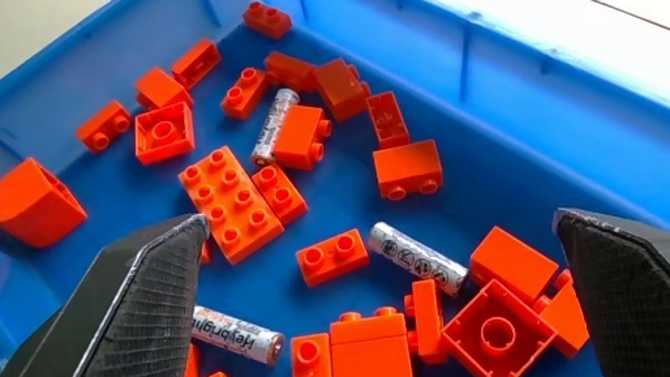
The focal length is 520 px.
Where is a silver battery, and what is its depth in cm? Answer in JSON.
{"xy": [406, 252], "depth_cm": 21.7}
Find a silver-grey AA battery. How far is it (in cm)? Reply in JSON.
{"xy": [287, 98], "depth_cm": 27.5}
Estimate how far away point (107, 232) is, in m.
0.265
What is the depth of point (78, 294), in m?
0.067
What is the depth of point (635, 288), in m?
0.075
